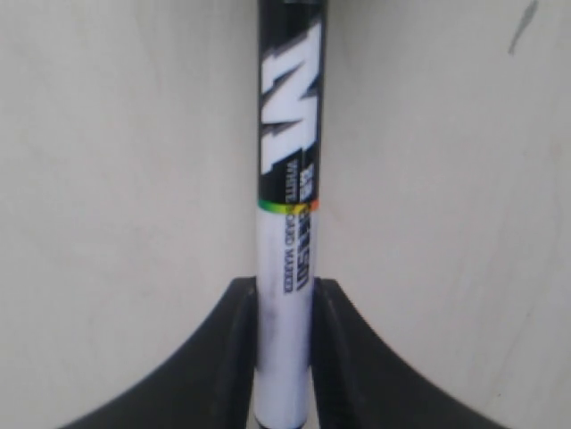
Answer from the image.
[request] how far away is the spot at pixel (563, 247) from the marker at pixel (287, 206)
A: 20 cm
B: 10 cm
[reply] B
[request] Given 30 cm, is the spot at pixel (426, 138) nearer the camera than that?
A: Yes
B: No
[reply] A
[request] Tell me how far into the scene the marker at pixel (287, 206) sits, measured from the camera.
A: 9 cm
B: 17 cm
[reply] A
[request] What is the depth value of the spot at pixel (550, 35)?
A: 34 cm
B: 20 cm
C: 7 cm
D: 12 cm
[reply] D
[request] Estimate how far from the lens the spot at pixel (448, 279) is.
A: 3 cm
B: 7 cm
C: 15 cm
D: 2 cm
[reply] C
